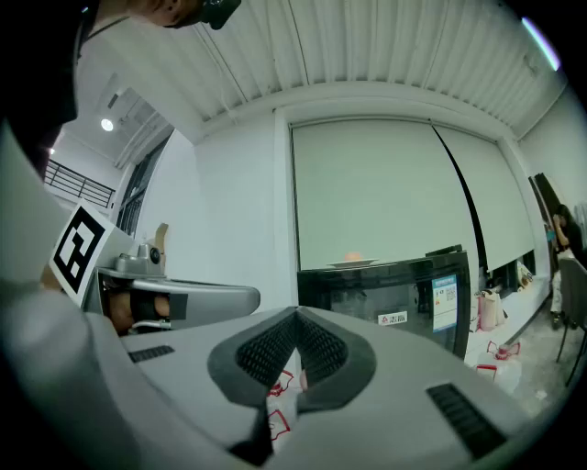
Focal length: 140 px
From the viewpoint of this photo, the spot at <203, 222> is 44.2in away.
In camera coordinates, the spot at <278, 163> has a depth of 40.6in.
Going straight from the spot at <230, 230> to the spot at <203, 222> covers 13.6in.
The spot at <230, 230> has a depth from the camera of 40.8in.
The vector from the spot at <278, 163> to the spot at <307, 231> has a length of 23.3in.
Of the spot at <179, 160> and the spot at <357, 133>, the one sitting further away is the spot at <179, 160>.
